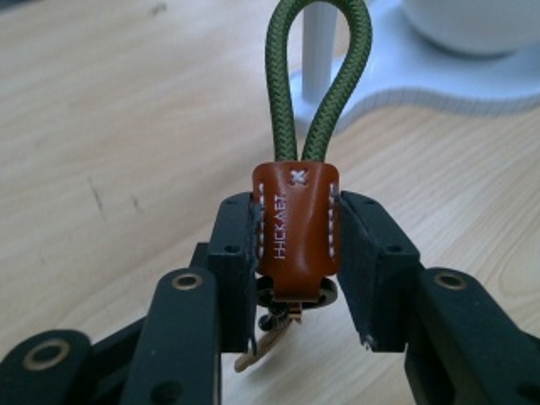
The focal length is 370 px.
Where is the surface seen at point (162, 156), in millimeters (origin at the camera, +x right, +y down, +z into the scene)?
(-76, -33, 255)

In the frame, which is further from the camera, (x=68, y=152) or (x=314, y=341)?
(x=68, y=152)

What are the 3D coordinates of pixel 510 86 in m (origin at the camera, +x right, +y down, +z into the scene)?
(0.171, -0.083, 0.265)

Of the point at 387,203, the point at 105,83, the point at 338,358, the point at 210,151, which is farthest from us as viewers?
the point at 105,83

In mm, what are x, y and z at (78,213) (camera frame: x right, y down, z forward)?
(-124, 7, 232)

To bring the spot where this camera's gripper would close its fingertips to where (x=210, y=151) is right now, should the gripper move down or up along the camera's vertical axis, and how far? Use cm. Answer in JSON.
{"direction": "up", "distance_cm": 4.4}

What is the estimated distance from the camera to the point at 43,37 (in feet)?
1.11

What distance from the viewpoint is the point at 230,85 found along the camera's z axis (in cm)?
29.3

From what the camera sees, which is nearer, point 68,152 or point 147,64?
point 68,152

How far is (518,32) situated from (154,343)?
28.7 centimetres

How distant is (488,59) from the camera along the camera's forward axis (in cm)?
28.0

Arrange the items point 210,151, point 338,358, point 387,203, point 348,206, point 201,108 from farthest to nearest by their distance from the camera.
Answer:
point 201,108
point 210,151
point 387,203
point 338,358
point 348,206

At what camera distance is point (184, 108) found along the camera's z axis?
280 mm

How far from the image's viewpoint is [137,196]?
0.24 metres

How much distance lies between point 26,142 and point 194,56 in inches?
5.92

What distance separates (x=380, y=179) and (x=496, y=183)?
0.07 meters

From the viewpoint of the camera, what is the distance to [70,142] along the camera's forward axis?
0.27m

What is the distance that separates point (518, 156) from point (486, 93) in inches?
1.94

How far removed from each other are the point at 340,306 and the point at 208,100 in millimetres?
182

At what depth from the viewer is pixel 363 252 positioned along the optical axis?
8.5 cm

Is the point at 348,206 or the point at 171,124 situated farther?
the point at 171,124

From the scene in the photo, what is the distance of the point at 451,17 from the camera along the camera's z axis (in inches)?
9.56

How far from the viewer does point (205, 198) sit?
0.24 m

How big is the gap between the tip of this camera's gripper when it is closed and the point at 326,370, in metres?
0.10

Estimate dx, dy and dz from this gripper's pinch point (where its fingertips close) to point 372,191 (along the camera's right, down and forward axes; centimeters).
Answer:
(5.8, -1.5, 12.1)

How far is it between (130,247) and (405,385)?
0.545 feet

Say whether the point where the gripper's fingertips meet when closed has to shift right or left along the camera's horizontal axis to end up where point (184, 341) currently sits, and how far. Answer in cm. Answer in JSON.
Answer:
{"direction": "left", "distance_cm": 2.0}
